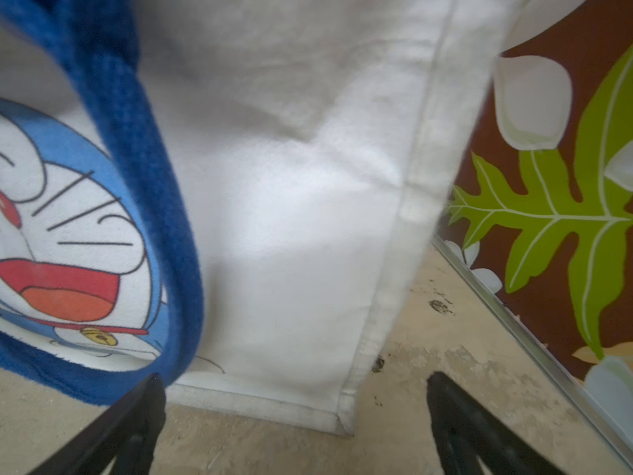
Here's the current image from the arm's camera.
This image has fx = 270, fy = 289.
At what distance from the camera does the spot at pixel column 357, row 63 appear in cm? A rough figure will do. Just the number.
7

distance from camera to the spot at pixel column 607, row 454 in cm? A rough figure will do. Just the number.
20

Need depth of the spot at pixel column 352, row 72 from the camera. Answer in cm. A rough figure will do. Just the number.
7

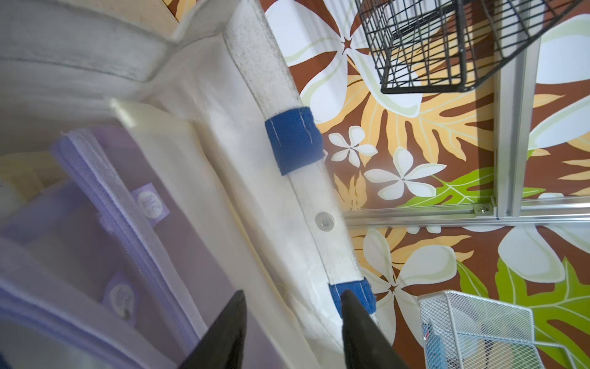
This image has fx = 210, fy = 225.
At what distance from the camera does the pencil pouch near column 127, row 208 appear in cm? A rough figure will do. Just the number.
9

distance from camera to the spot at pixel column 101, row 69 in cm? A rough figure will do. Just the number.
8

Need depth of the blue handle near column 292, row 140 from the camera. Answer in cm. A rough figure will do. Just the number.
14

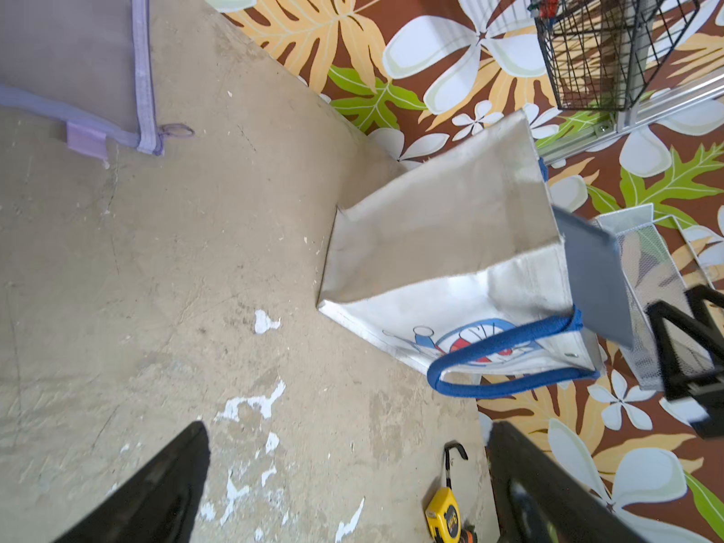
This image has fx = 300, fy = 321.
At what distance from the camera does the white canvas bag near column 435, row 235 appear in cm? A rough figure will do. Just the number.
31

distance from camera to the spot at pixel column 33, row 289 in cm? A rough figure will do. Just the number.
16

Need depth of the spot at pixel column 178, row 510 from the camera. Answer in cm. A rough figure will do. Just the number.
8

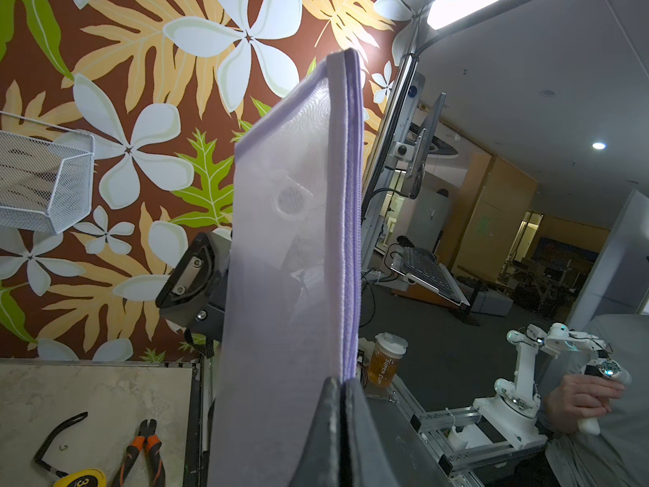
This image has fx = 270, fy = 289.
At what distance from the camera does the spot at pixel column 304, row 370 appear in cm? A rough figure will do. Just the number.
11

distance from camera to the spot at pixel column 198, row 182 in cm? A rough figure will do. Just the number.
61

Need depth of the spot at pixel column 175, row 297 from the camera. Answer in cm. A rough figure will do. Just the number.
21

